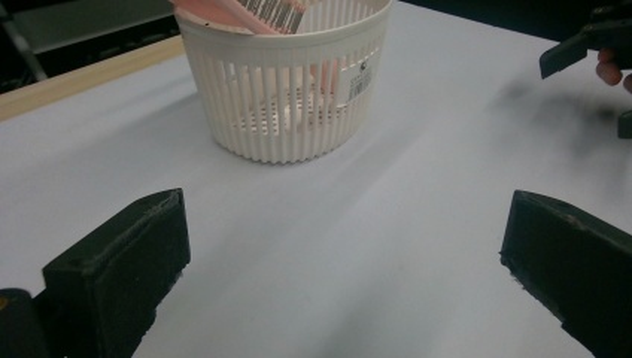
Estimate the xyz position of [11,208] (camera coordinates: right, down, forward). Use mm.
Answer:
(-203, 19, 214)

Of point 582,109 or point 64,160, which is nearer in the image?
point 64,160

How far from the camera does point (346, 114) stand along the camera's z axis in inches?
9.54

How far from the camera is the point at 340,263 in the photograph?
19.5 centimetres

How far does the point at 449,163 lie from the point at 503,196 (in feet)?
0.152

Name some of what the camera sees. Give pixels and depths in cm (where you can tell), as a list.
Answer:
- pink brush (246, 12)
- basket (288, 90): 20.5 cm

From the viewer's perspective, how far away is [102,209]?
0.216 metres

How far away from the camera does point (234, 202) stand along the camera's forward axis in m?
0.224

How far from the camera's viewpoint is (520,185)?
9.80 inches

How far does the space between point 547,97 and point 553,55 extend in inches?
2.46

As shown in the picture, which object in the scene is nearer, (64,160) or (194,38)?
(194,38)

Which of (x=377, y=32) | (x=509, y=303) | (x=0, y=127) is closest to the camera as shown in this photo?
(x=509, y=303)

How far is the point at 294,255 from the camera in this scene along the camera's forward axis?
0.198 meters

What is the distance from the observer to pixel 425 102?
32.8cm

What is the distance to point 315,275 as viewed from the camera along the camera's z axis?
0.621 ft

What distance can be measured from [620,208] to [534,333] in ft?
0.460

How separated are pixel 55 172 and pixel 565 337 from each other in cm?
34.4

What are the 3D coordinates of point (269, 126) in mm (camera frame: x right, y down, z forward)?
(-32, -36, 220)
